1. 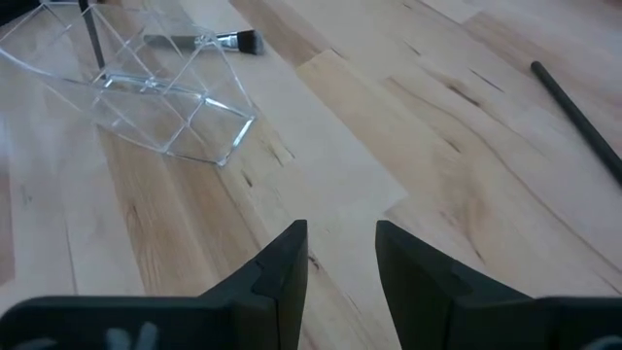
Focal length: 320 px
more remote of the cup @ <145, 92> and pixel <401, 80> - The cup @ <145, 92>
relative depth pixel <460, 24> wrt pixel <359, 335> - 89 mm
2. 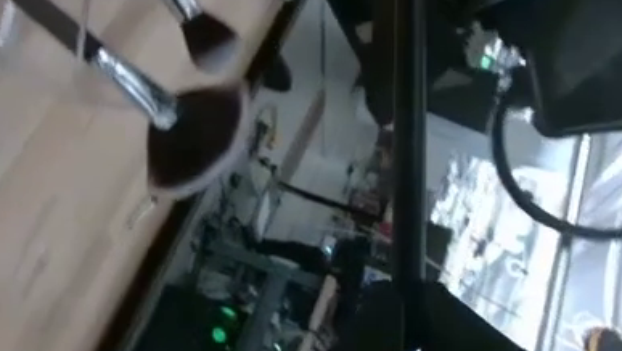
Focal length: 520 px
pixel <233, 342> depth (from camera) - 2717 mm
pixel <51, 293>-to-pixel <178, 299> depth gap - 2435 mm
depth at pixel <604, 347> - 2702 mm
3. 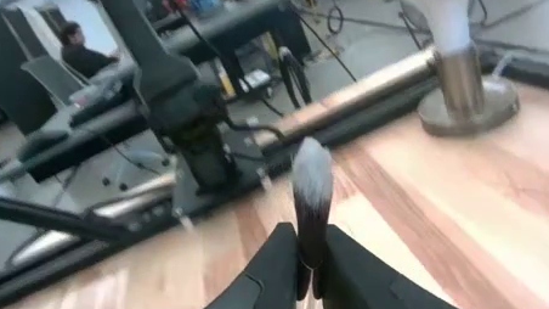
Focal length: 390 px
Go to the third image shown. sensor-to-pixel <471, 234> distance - 290 mm
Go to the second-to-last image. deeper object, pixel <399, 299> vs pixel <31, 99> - Pixel <31, 99>
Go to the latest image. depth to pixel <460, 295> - 252 mm
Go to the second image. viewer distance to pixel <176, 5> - 249 mm
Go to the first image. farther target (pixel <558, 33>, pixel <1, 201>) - Pixel <1, 201>
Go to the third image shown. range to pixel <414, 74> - 529 mm
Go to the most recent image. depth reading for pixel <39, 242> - 552 mm
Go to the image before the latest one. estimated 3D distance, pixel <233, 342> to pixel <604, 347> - 2037 mm
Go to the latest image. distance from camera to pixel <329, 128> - 501 mm
